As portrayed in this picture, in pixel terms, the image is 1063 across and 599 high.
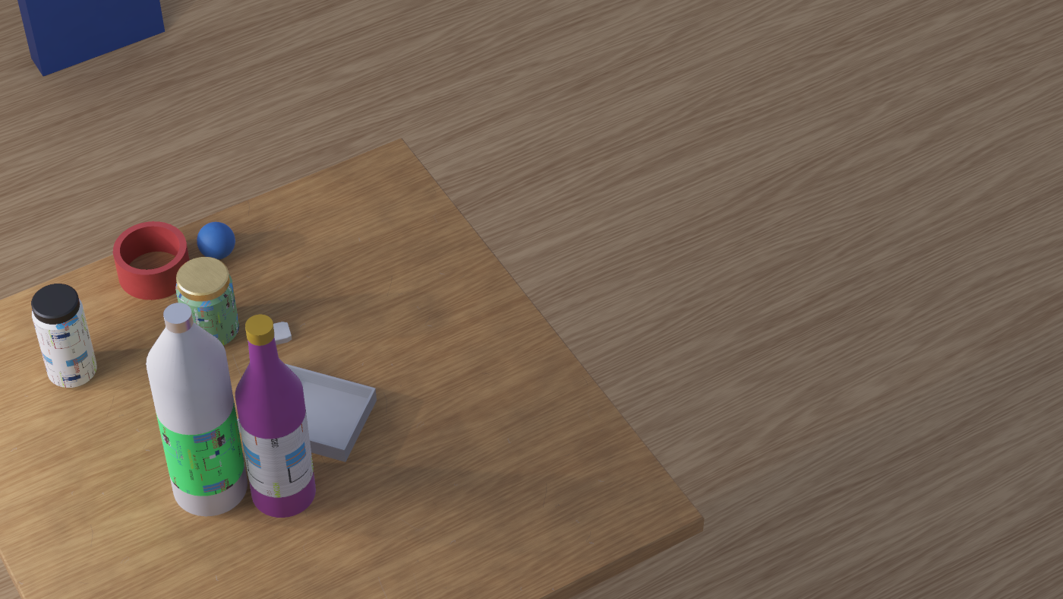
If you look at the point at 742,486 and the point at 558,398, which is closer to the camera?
the point at 558,398

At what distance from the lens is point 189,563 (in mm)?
2402

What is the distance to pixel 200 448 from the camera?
92.56 inches

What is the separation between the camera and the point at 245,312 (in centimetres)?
265.8

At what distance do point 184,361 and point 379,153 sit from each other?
0.669 m

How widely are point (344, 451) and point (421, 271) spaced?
1.049 ft

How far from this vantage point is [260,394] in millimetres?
2294

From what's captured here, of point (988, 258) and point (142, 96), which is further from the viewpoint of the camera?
point (142, 96)

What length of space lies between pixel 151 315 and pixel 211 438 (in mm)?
361

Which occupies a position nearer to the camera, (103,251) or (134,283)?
(134,283)

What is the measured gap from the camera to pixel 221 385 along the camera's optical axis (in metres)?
2.302

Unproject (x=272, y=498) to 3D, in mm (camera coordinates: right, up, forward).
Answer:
(-300, -230, 2418)

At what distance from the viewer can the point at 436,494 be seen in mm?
2468

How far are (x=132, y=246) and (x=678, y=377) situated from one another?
3.721 ft

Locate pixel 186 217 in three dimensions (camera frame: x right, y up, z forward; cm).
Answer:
(-62.3, 14.9, 376.3)

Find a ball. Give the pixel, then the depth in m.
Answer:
(216, 240), 2.682 m

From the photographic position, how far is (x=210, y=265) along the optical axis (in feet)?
8.431

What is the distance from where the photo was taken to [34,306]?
248.4cm
